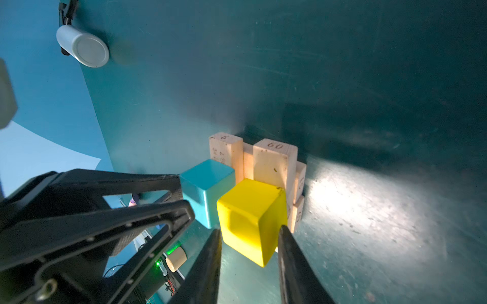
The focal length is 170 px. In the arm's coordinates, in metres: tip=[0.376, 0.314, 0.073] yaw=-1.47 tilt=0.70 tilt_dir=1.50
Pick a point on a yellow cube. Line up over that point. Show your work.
Yellow cube: pixel (250, 208)
Going straight down, the gripper lands at: (243, 236)
Offset right in the image ≈ 0.001 m
Offset up in the image ≈ 0.016 m
Image right, in the arm's axes = (cos(yaw), sin(yaw)) = (cos(-1.47), sin(-1.47)) = (0.101, -0.995)
Image up, in the arm's axes = (-sin(yaw), cos(yaw)) = (0.995, 0.101)
Move = offset right * image right + offset up * image up = 0.001 * (0.101, -0.995) + 0.016 * (0.995, 0.101) = (0.016, 0.001) m
New position = tip + move = (0.376, 0.314) + (0.016, 0.001) = (0.392, 0.315) m
Length of the move = sqrt(0.016^2 + 0.001^2) = 0.016 m
Lined up already (within 0.02 m)? 0.016 < 0.02, so yes
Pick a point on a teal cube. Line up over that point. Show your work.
Teal cube: pixel (208, 182)
Going straight down, the gripper lands at: (243, 236)
Offset right in the image ≈ -0.037 m
Offset up in the image ≈ 0.015 m
Image right, in the arm's axes = (cos(yaw), sin(yaw)) = (cos(-1.47), sin(-1.47)) = (0.101, -0.995)
Image up, in the arm's axes = (-sin(yaw), cos(yaw)) = (0.995, 0.101)
Move = offset right * image right + offset up * image up = -0.037 * (0.101, -0.995) + 0.015 * (0.995, 0.101) = (0.011, 0.038) m
New position = tip + move = (0.376, 0.314) + (0.011, 0.038) = (0.387, 0.352) m
Length of the move = sqrt(0.011^2 + 0.038^2) = 0.040 m
Lined up already (within 0.02 m)? 0.040 >= 0.02, so no
